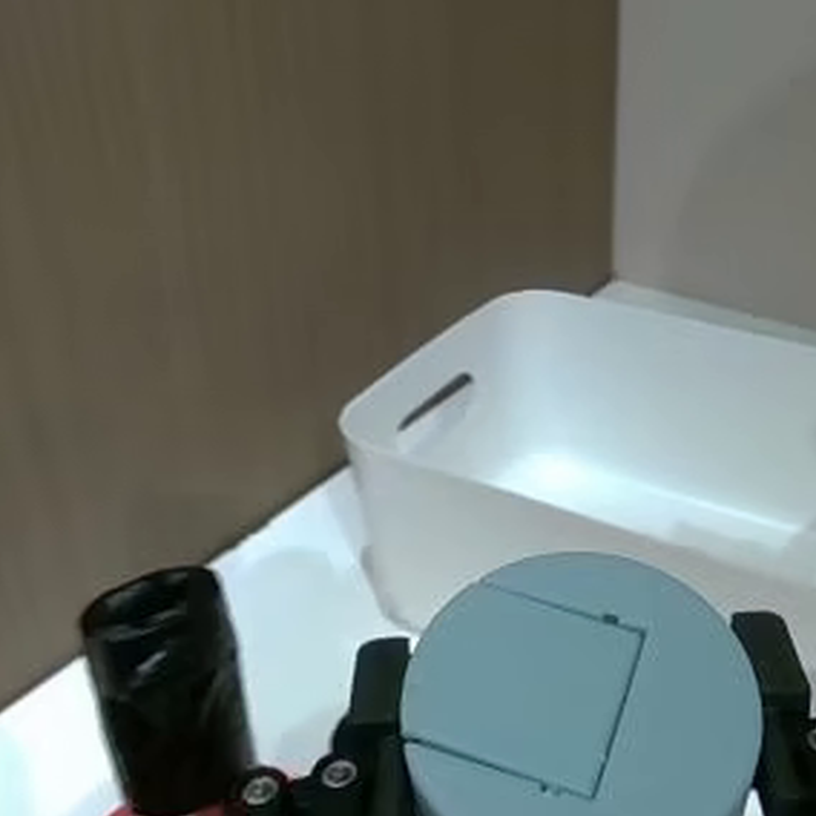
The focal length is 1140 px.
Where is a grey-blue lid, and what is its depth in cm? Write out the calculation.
Pixel: (576, 696)
Edge pixels: (407, 744), (759, 715)
Size in pixels = √((759 - 407)² + (744 - 715)²) = 353 px
Actual size ≈ 5.1 cm
Distance = focal length × actual size / size in pixels = 1140 × 5.1 / 353 = 16.5 cm
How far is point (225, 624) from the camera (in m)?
0.375
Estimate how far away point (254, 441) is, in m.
0.654
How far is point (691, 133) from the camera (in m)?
0.886
